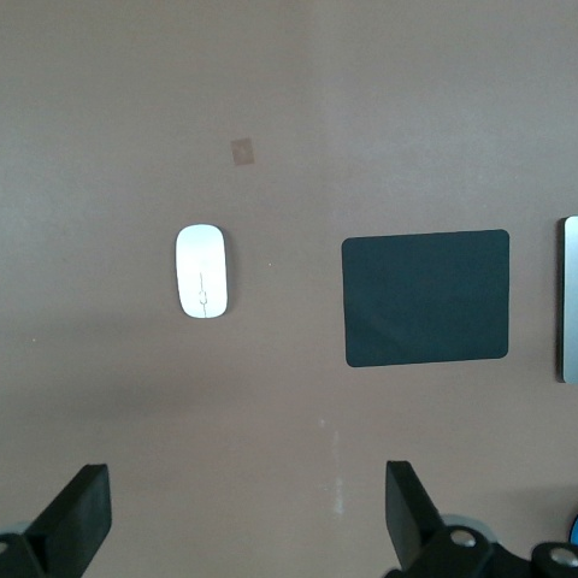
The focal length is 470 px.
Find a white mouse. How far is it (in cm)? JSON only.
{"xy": [201, 273], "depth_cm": 56.0}
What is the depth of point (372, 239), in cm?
56.6
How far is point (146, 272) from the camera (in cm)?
56.9
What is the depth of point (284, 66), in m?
0.537
